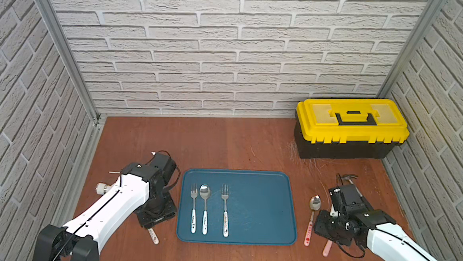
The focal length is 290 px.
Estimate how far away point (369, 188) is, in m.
1.022
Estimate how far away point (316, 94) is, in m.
1.185
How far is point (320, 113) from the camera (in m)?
1.009
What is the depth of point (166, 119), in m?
1.220
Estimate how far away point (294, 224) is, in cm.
91.7
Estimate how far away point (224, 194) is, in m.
0.986
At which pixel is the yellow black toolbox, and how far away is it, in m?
(326, 128), 0.972 m
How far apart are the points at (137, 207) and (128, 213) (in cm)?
3.2
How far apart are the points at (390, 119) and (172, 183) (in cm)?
77.5
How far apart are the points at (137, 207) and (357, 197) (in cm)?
50.6
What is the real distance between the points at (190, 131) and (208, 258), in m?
0.516
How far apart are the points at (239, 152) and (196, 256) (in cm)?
42.6
